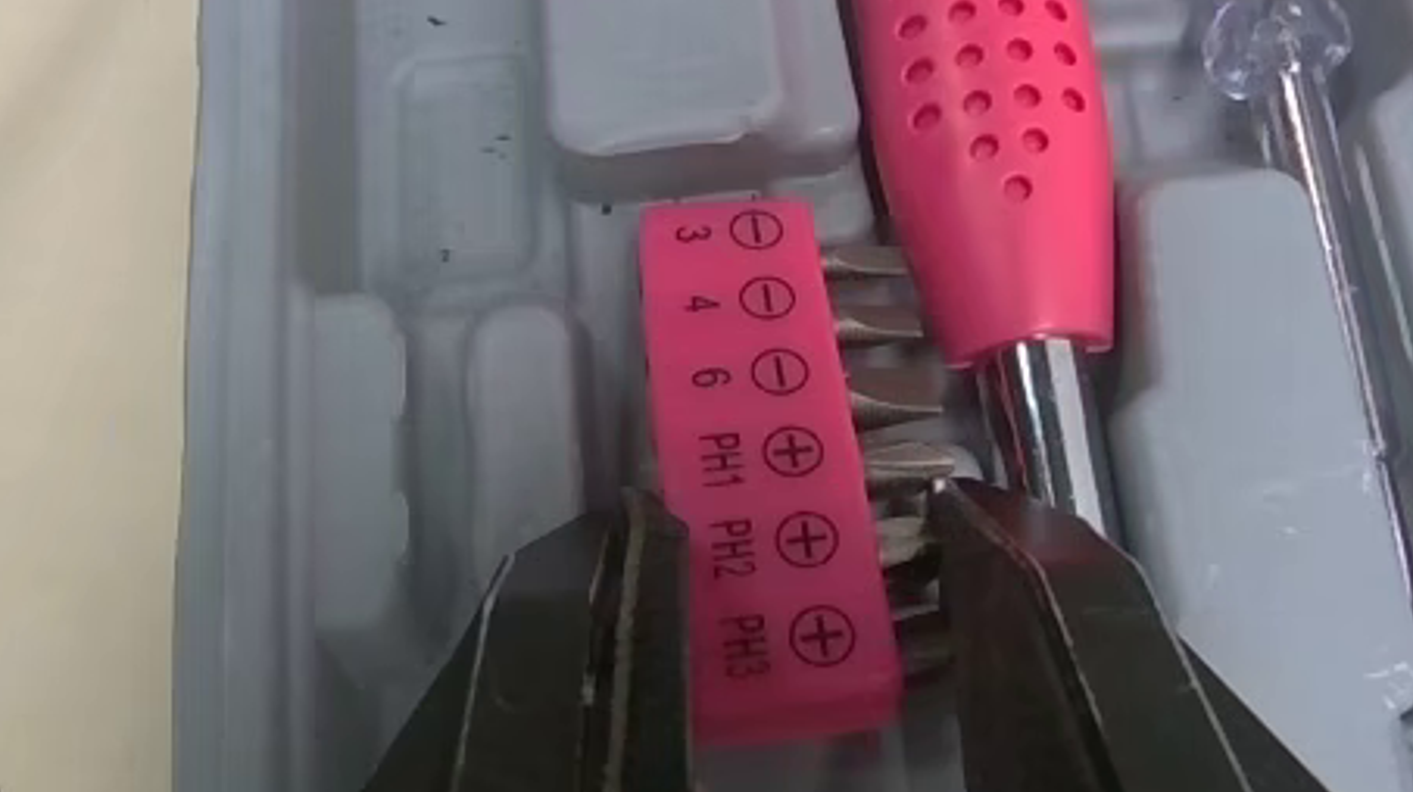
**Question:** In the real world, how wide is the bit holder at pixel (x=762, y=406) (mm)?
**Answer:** 17 mm

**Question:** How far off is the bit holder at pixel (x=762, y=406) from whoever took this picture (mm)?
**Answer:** 104 mm

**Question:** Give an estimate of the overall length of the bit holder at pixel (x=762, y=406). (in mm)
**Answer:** 48 mm

